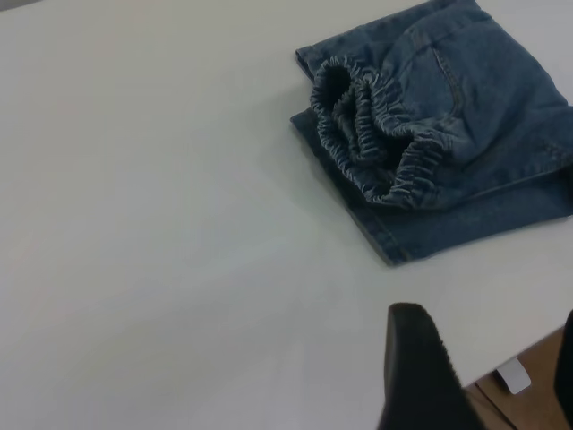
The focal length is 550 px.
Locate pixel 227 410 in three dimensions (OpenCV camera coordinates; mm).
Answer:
(-46, 138, 402)

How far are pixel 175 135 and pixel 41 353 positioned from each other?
0.23 metres

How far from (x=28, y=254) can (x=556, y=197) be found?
474mm

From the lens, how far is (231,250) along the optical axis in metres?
0.47

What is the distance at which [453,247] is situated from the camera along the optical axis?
0.49 m

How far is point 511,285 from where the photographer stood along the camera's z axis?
47.4 centimetres

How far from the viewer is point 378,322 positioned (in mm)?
446

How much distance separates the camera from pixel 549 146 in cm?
51.4

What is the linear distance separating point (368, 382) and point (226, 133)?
27.1cm

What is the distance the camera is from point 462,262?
482 mm

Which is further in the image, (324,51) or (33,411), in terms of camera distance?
(324,51)

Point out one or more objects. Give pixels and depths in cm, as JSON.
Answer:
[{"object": "pants", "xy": [429, 134], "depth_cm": 44.8}]

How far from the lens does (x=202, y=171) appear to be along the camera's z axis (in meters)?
0.52

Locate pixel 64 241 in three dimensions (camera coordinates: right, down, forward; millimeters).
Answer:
(-194, 17, 472)

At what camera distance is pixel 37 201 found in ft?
1.61

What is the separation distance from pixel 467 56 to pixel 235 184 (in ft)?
0.84
